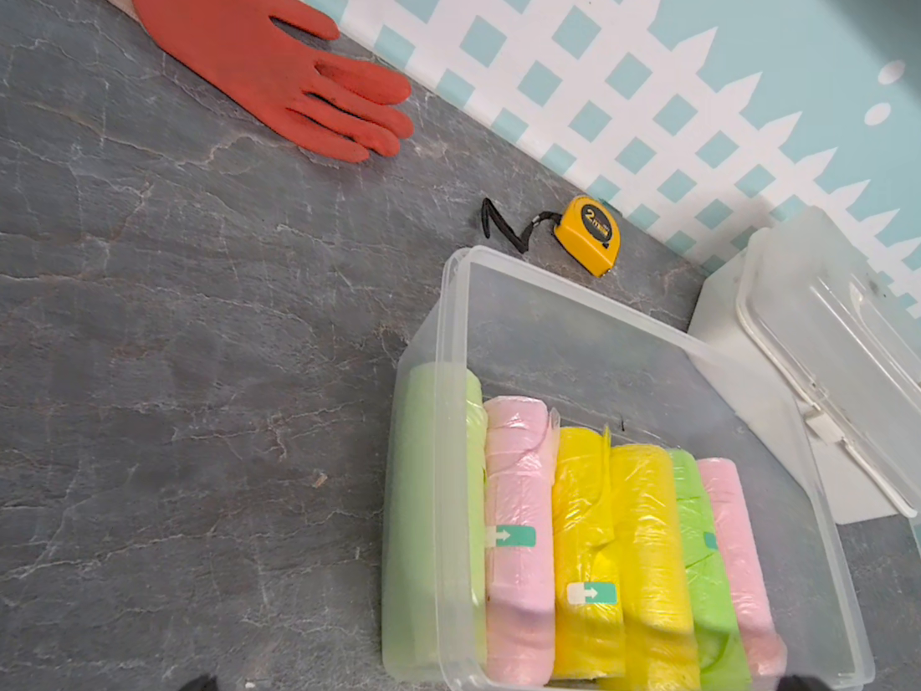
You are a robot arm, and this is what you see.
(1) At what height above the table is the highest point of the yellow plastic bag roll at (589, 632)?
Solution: The top of the yellow plastic bag roll at (589, 632) is 5.2 cm above the table.
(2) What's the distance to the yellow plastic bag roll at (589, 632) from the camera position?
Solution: From the viewpoint of this photo, the yellow plastic bag roll at (589, 632) is 28.6 cm away.
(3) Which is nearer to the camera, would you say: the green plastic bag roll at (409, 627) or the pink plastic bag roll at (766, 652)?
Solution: Checking the green plastic bag roll at (409, 627) against the pink plastic bag roll at (766, 652), the one with less depth is the green plastic bag roll.
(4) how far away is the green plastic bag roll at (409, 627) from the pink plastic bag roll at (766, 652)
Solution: The pink plastic bag roll at (766, 652) and the green plastic bag roll at (409, 627) sit about 24.9 cm from each other.
